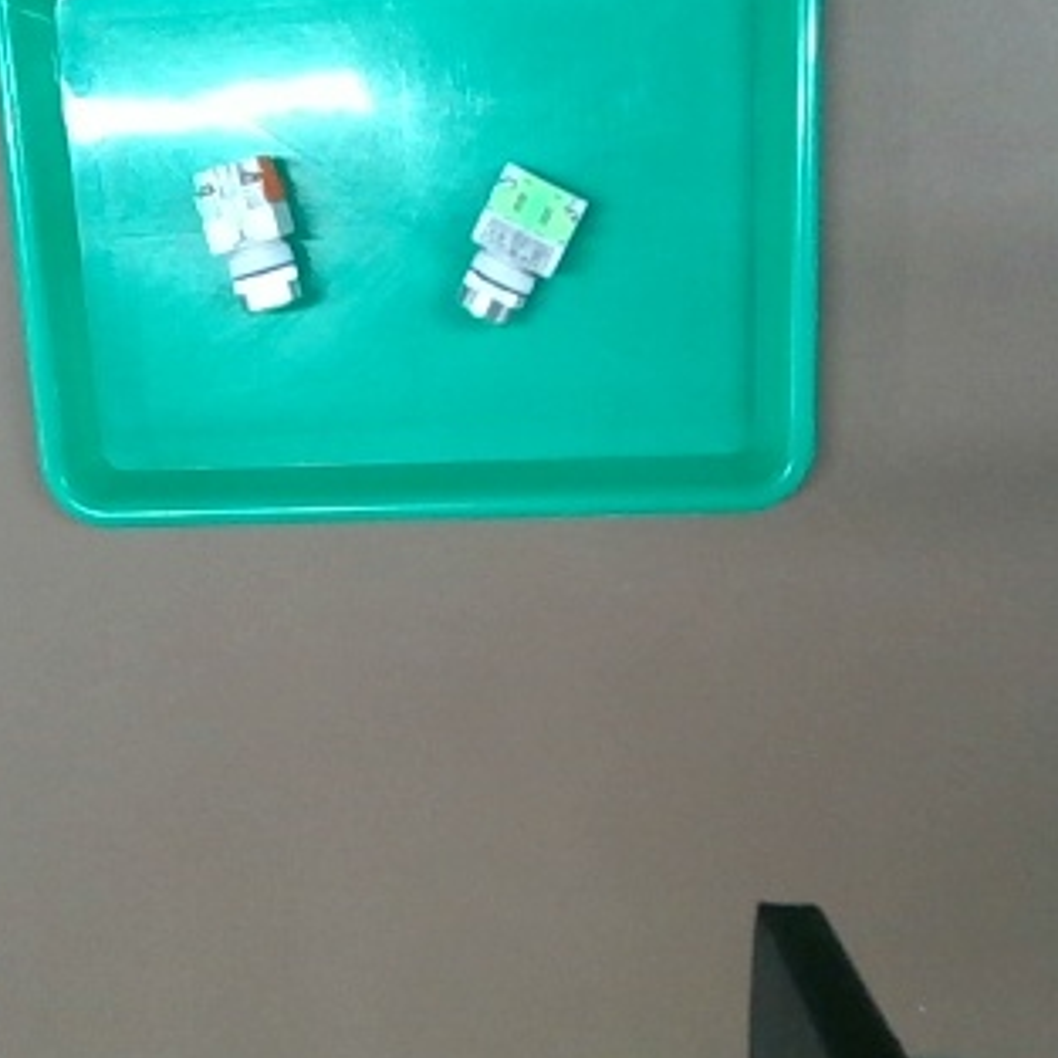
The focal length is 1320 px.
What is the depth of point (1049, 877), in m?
0.620
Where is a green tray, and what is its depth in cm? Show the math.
Pixel: (599, 38)
Edges: (14, 226), (811, 191)
Span in pixels = √((811 − 14)² + (226 − 191)²) = 798 px
True span ≈ 33.5 cm
Depth = focal length × true span ÷ span in pixels = 1320 × 33.5 ÷ 798 = 55.4 cm
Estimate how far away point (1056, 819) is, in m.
0.613
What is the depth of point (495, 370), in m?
0.581
